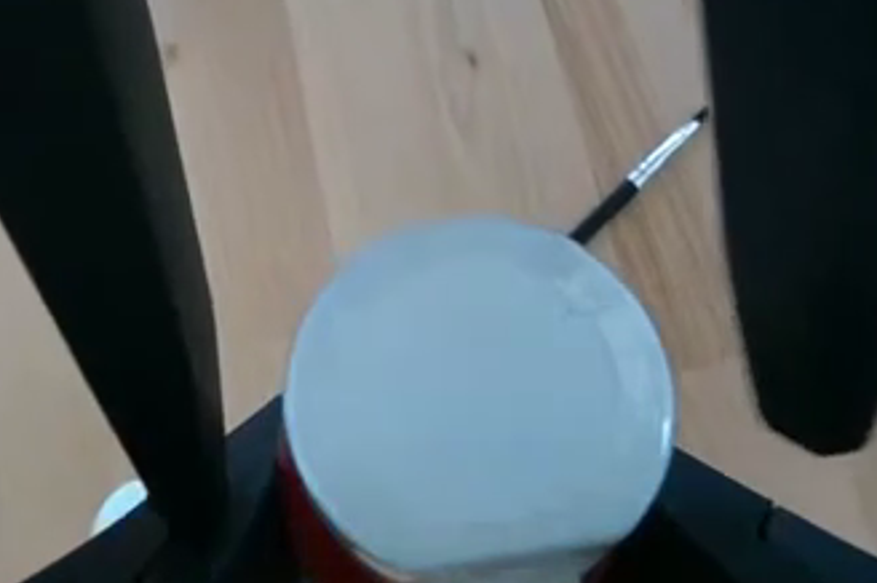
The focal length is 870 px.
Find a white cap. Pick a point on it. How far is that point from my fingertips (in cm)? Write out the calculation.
Where the fingertips would meet: at (428, 432), depth ≈ 11.0 cm
White cap: at (479, 381), depth ≈ 5.7 cm
Ahead = object depth - fingertip depth = 5.7 - 11.0 = -5.3 cm
Right of the fingertips ≈ -0.1 cm
Down from the fingertips ≈ -1.2 cm
Distance = √(ahead² + right² + down²) = √((-5.3)² + (-0.1)² + (-1.2)²) = 5.4 cm
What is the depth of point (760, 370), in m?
0.077
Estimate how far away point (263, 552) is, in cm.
7.2
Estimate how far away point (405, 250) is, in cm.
6.2
